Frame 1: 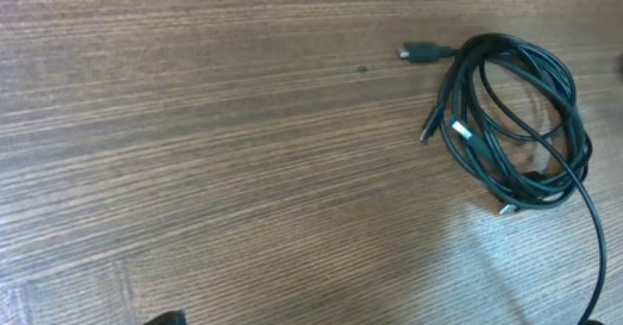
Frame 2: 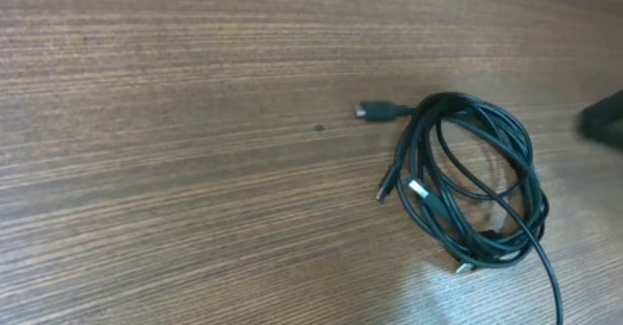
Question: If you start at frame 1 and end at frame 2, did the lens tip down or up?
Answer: Up

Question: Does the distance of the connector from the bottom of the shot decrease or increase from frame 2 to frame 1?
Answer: Increase

